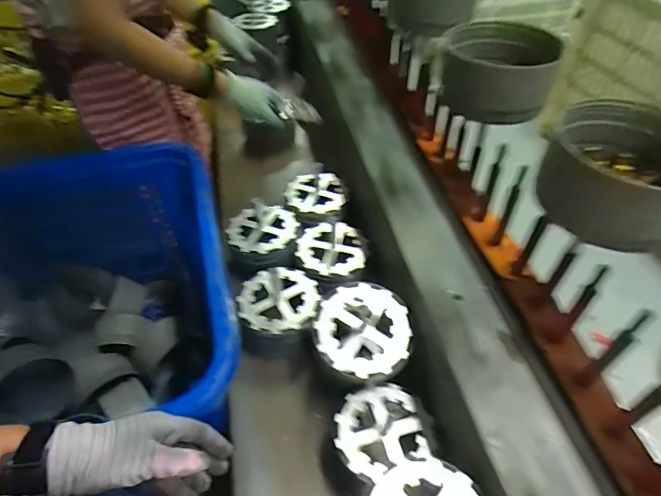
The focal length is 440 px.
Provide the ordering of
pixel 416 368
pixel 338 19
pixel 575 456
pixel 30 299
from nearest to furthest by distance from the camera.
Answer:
pixel 575 456 < pixel 416 368 < pixel 30 299 < pixel 338 19

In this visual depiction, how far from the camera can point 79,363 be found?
0.87m

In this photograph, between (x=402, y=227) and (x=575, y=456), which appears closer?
(x=575, y=456)

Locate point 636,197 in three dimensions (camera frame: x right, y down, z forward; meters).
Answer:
(0.270, -0.044, 0.388)

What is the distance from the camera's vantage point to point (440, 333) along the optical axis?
1.721 feet

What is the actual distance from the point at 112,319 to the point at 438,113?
2.516 ft

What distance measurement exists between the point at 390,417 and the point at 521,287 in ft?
0.78

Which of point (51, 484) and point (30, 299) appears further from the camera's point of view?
point (30, 299)

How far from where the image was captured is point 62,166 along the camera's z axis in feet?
2.98

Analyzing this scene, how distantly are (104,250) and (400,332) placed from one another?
2.594ft

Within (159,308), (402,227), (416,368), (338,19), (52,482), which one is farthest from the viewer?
(338,19)

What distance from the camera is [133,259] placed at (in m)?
1.09

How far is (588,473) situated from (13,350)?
92.6cm

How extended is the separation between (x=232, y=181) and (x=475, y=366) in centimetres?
83.2

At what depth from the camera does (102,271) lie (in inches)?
41.97

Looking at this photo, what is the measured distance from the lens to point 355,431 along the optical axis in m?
0.56

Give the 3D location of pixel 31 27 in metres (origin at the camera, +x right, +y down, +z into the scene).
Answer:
(-0.597, -0.441, 0.879)

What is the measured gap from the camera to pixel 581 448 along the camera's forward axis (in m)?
0.46

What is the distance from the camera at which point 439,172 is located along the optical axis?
0.76m

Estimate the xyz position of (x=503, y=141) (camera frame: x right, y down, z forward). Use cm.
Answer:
(21.7, -13.3, 55.0)

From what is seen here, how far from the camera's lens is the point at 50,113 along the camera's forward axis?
1342mm

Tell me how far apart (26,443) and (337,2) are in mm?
1313

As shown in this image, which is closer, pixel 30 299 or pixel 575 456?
pixel 575 456
